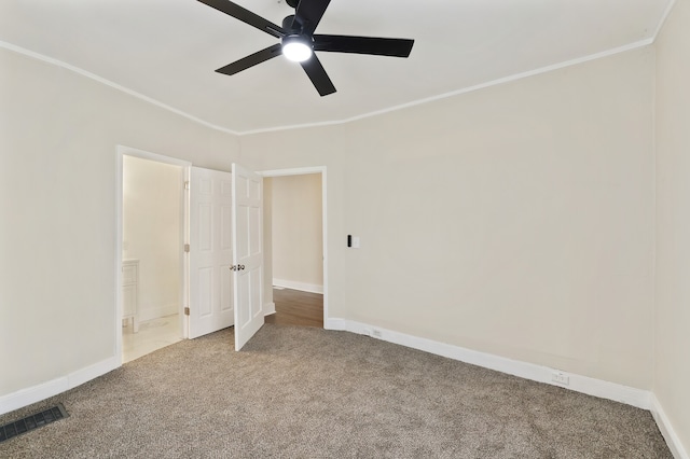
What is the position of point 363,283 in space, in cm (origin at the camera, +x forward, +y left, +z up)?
(390, -23, -67)

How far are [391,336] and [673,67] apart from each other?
10.4 ft

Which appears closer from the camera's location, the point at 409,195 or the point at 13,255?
the point at 13,255

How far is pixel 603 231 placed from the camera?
8.03ft

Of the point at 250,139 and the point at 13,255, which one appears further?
the point at 250,139

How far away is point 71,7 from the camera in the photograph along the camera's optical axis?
6.43ft

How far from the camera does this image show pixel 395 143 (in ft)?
11.9

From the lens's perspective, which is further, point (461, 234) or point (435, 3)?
point (461, 234)

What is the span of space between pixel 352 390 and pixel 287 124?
3197mm

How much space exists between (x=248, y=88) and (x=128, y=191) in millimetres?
2543

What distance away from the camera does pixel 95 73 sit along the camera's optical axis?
2.78 m

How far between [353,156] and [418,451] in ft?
10.0

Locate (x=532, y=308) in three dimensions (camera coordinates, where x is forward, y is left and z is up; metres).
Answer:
(2.77, -1.63, -0.69)

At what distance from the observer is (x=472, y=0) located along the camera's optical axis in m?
1.88

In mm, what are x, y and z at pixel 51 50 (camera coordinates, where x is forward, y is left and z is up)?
(2408, 2221, 1357)

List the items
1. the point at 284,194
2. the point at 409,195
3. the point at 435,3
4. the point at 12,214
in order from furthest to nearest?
the point at 284,194
the point at 409,195
the point at 12,214
the point at 435,3

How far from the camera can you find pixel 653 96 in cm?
228

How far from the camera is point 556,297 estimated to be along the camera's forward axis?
8.68 ft

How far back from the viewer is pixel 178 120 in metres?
3.64

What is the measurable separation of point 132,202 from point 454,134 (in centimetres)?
423

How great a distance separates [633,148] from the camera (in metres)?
2.34

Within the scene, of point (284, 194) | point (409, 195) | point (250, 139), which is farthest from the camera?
point (284, 194)

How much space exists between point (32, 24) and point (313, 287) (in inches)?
210
